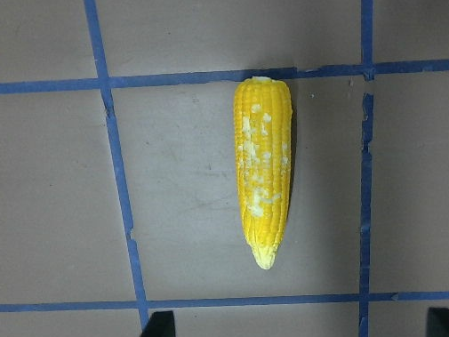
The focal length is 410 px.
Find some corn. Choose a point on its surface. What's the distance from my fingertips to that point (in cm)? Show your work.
Where the fingertips would meet: at (297, 318), depth ≈ 16.0 cm
Corn: at (263, 180), depth ≈ 35.6 cm
Ahead = object depth - fingertip depth = 35.6 - 16.0 = 19.6 cm
Right of the fingertips ≈ -1.5 cm
Down from the fingertips ≈ -4.9 cm
Straight-line distance = √(ahead² + right² + down²) = √(19.6² + (-1.5)² + (-4.9)²) = 20.3 cm
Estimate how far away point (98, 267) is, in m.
0.441
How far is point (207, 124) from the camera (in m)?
0.389
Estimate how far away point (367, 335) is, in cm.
46.0
